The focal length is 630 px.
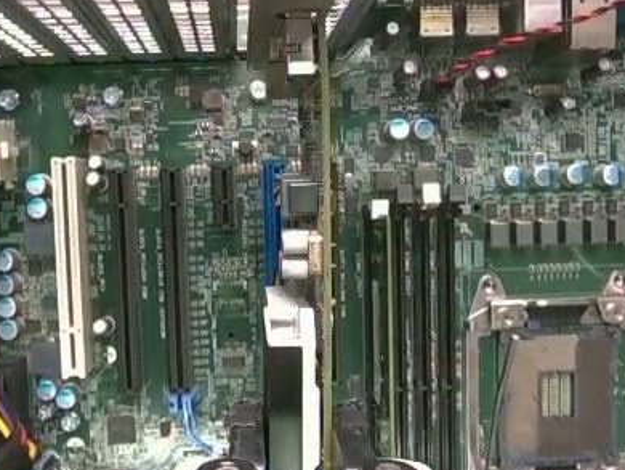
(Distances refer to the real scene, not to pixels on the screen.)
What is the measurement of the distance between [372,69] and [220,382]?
0.142 m

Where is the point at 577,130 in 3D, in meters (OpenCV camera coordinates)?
(0.109, -0.043, 0.270)

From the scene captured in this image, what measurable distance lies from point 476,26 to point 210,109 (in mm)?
108

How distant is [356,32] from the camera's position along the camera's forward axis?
25.4 centimetres

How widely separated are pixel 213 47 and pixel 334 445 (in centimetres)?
15.9

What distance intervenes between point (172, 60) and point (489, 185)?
0.457ft

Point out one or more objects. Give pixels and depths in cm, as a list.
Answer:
- CPU socket (556,393): 27.6 cm
- green motherboard (180,129): 25.2 cm

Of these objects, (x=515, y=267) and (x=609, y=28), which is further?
(x=515, y=267)

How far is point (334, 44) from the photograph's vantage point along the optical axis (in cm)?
23.9

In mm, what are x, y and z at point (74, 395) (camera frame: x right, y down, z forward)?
(-95, 64, 245)

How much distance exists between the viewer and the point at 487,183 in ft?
0.877

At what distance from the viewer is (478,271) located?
0.882 feet

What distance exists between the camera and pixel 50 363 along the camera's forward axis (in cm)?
24.6

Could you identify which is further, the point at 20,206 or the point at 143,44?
the point at 20,206

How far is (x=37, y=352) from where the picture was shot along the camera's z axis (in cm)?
24.6

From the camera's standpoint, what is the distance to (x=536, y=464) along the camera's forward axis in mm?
274

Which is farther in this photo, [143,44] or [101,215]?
[101,215]

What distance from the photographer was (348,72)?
0.258 meters
